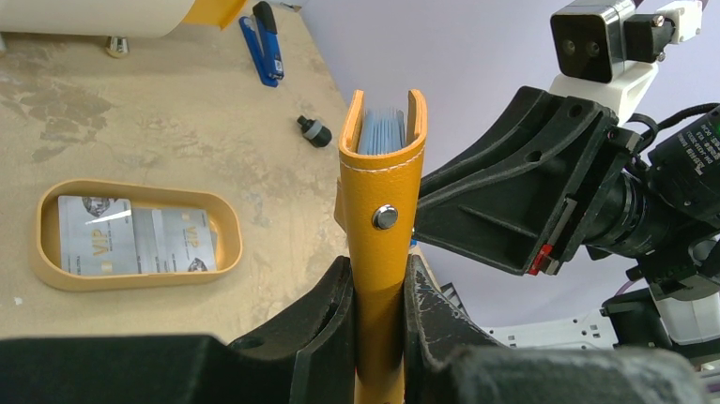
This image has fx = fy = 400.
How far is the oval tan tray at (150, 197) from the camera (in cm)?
42.4
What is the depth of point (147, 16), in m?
0.438
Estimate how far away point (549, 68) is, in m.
0.712
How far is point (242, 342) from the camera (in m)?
0.069
